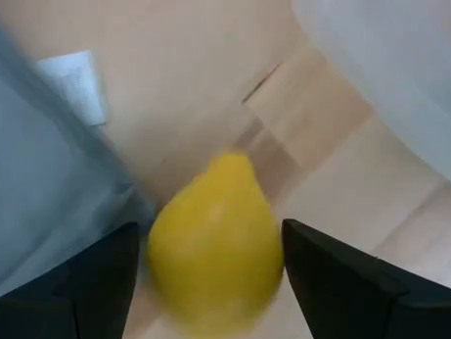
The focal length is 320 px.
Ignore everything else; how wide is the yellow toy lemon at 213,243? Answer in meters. That'd be about 0.040 meters.
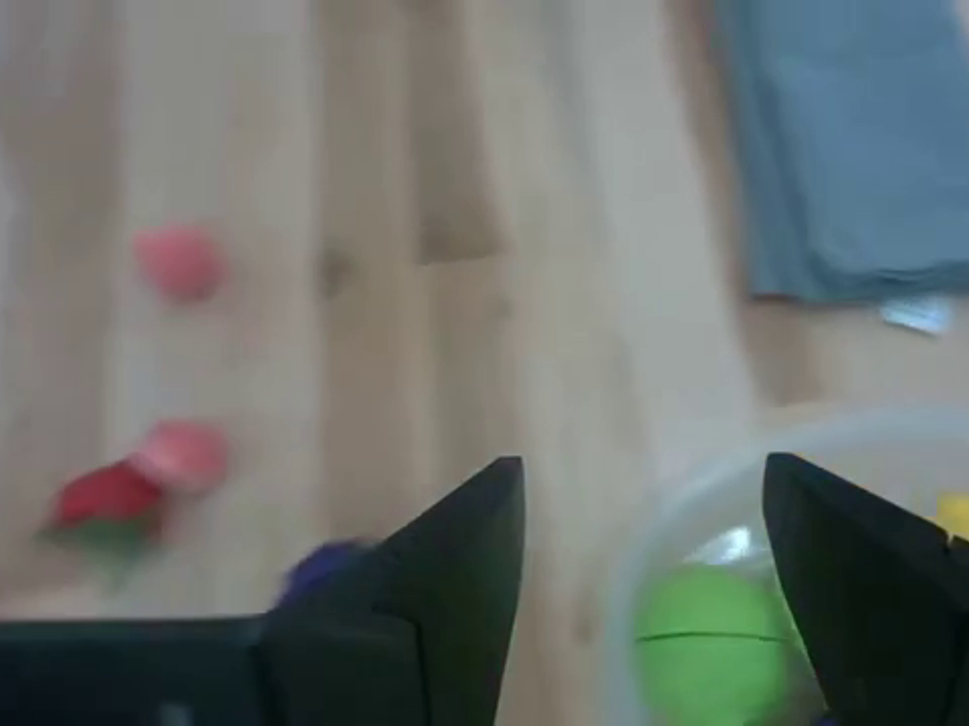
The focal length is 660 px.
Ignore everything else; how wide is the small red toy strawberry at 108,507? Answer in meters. That'd be about 0.036 meters.
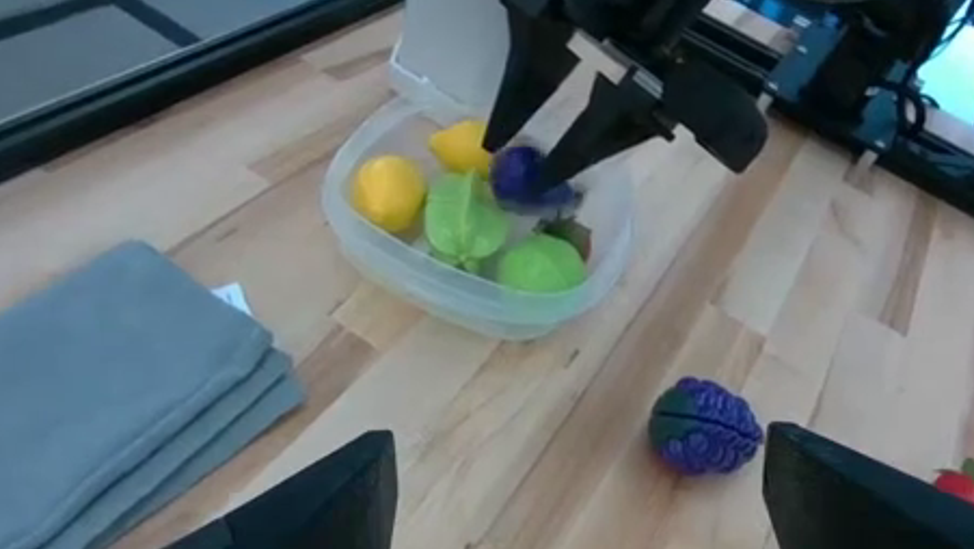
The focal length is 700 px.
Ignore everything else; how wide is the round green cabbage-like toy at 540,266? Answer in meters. That'd be about 0.048 meters.
